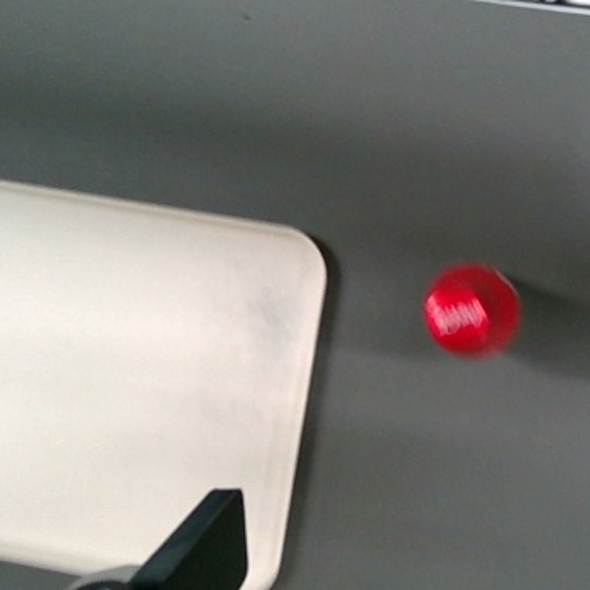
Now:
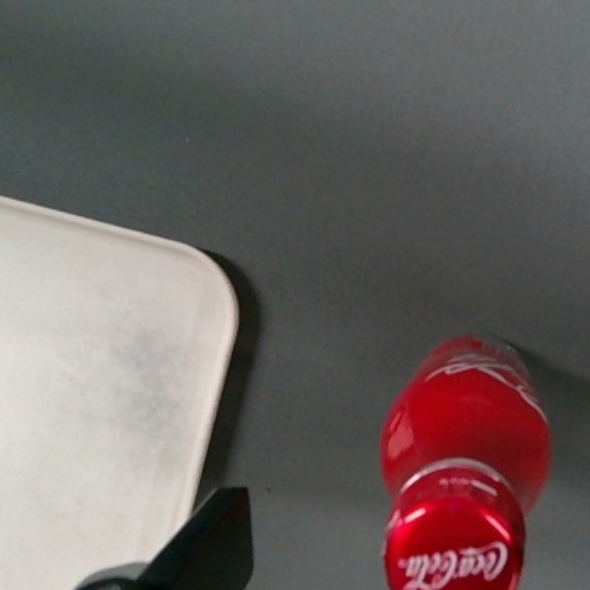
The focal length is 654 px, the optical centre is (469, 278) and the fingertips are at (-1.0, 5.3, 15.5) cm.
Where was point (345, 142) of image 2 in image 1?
[385, 153]
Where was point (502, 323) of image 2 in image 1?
[501, 263]
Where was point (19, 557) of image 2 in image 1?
[198, 445]
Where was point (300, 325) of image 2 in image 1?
[366, 276]
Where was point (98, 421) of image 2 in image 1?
[241, 351]
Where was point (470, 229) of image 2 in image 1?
[473, 202]
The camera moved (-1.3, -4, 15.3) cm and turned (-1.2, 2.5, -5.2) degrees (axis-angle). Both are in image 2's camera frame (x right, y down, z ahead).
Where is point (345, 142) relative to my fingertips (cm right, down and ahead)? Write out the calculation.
Same point in image 1: (385, 153)
Lens distortion: small
With the camera's turn undone = (385, 153) rotated by (1.2, -2.5, 5.2) degrees = (368, 129)
Parallax in x = 368 - 345 = 23 px
Pixels from centre = 368 - 469 = -101 px
Depth = (focal length × move right - pixels from centre × move ahead) / parallax = (654 × (-1.3) - (-101) × 15.3) / 23 = (-850.2 - (-1545.3)) / 23 = 695.1 / 23 = 30.2 cm
Right of the camera = (x - centre x) × depth / focal length = (345 - 469) × 30.2 / 654 = -5.7 cm
Down from the camera = (y - centre y) × depth / focal length = (142 - 278) × 30.2 / 654 = -6.3 cm
Offset = (right, down, depth) - fingertips = (-5.7, -6.3, 30.2) - (-1.0, 5.3, 15.5) = (-4.7, -11.6, 14.7) cm
Would closing now pinch that exact spot? no
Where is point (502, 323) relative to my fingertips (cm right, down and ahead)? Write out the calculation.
Same point in image 1: (501, 263)
Lens distortion: small
With the camera's turn undone = (501, 263) rotated by (1.2, -2.5, 5.2) degrees = (474, 251)
Parallax in y = 251 - 323 = -72 px
Pixels from centre = 251 - 278 = -27 px
Depth = (focal length × move down - pixels from centre × move ahead) / parallax = (654 × (-4) - (-27) × 15.3) / (-72) = (-2616 - (-413.1)) / (-72) = -2202.9 / (-72) = 30.6 cm
Right of the camera = (x - centre x) × depth / focal length = (502 - 469) × 30.6 / 654 = 1.5 cm
Down from the camera = (y - centre y) × depth / focal length = (323 - 278) × 30.6 / 654 = 2.1 cm
Offset = (right, down, depth) - fingertips = (1.5, 2.1, 30.6) - (-1.0, 5.3, 15.5) = (2.5, -3.2, 15.1) cm
Would closing now pinch that exact spot? no
